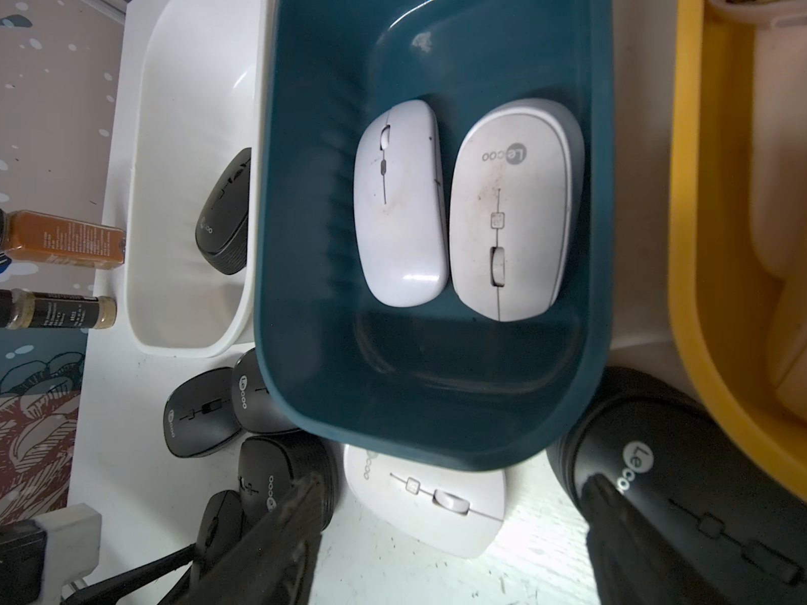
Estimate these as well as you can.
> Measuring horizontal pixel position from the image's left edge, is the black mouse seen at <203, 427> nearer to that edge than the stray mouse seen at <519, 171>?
yes
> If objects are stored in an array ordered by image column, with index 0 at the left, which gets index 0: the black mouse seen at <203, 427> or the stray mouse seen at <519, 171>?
the black mouse
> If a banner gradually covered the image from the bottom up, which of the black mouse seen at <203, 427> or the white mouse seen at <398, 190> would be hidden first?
the black mouse
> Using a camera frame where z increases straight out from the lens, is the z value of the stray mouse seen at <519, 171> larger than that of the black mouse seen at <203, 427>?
no
